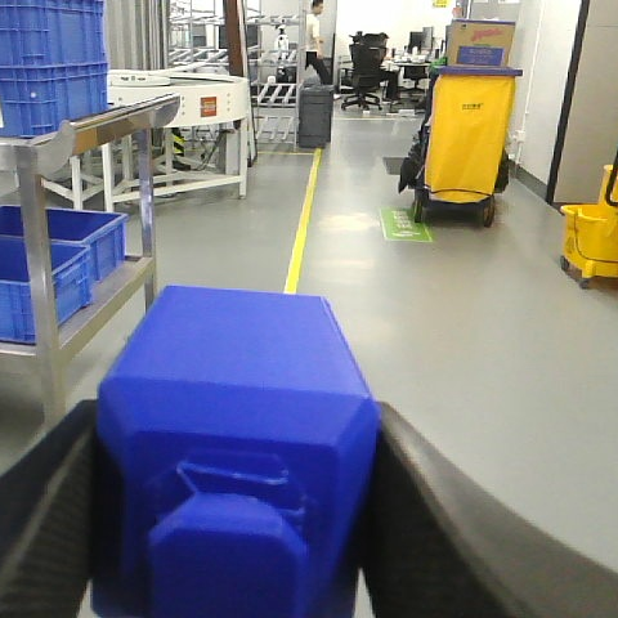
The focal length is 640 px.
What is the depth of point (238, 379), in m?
0.11
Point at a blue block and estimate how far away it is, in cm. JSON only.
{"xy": [234, 393], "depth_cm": 10.4}
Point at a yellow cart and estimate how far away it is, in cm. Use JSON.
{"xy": [473, 102], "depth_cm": 360.1}
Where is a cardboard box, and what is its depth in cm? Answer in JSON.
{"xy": [487, 48], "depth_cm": 372.1}
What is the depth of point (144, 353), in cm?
11.1
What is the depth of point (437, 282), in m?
3.10
